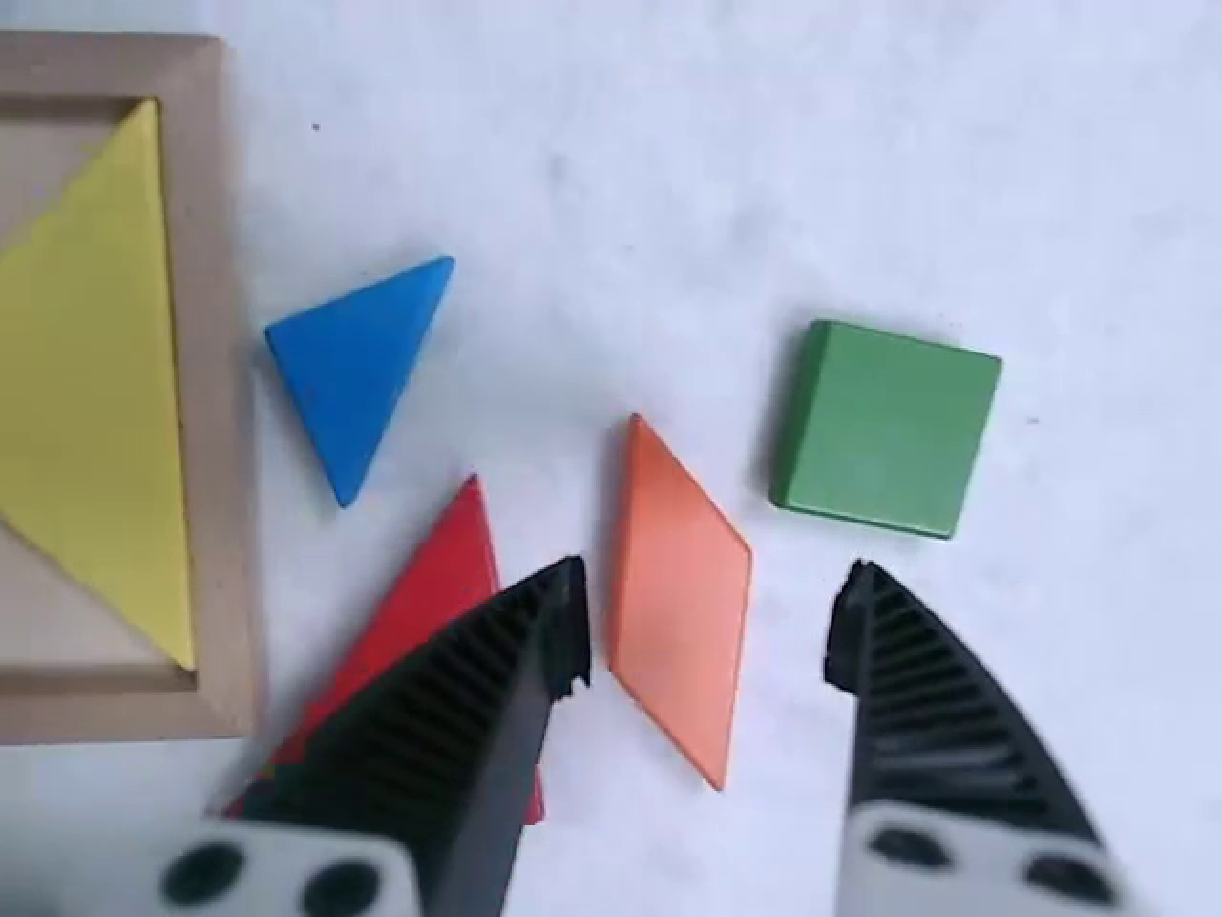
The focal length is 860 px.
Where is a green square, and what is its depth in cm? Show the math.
Pixel: (886, 423)
Edges: (780, 407), (978, 450)
Size in the image = √((978 - 780)² + (450 - 407)²) = 203 px
Real size ≈ 3.6 cm
Distance = focal length × real size / size in the image = 860 × 3.6 / 203 = 15.3 cm
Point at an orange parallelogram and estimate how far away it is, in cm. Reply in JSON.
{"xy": [680, 595], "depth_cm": 16.2}
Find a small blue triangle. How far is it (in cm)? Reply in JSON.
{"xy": [359, 363], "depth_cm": 14.5}
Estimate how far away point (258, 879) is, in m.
0.071
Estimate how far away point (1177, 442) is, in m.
0.171
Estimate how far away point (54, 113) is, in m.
0.136
